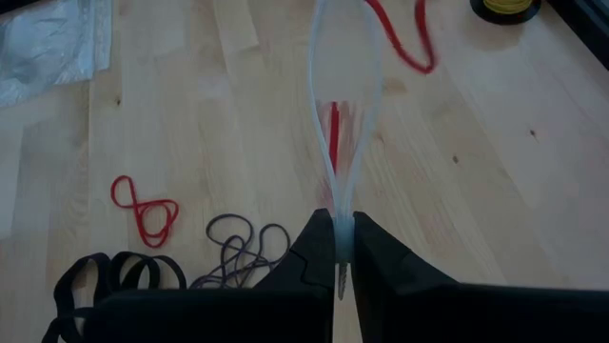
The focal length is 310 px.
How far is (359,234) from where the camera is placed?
8.2cm

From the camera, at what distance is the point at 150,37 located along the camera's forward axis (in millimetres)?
389

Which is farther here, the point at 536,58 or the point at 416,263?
the point at 536,58

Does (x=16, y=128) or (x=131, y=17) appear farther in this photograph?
(x=131, y=17)

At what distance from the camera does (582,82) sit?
27.9cm

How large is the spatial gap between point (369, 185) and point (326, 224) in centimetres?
19.0

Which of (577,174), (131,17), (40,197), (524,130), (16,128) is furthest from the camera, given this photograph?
(131,17)

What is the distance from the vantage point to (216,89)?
0.341m

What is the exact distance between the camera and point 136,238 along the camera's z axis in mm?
289

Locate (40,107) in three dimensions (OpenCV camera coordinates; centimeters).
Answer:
(-32.6, -8.0, 37.4)

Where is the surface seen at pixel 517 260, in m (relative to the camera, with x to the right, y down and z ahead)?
(0.161, 0.067, 0.233)

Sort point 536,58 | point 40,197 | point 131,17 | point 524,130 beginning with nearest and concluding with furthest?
1. point 524,130
2. point 536,58
3. point 40,197
4. point 131,17

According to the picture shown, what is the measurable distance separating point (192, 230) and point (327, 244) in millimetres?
237

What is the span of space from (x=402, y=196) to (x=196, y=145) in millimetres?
208

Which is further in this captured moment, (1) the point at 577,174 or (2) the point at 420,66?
(2) the point at 420,66

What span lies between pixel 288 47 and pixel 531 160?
263 mm

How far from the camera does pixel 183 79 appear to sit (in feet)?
1.161

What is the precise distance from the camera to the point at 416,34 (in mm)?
327

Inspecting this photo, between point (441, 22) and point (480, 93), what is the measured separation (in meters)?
0.096

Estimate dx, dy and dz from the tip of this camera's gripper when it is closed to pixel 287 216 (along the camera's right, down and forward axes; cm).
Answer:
(-2.7, 2.0, 16.5)

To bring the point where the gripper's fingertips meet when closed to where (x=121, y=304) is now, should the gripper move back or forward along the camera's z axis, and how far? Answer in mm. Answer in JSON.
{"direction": "back", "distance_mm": 75}

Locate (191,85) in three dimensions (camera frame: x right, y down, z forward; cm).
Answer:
(-13.0, -9.9, 34.8)

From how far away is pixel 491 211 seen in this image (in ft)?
0.818

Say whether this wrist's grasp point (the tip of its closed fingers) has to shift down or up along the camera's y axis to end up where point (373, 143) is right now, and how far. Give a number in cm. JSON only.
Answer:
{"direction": "up", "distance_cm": 4.6}

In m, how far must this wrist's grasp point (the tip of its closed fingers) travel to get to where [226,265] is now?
0.186

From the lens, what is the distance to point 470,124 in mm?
280

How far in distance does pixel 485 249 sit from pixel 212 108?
11.36 inches
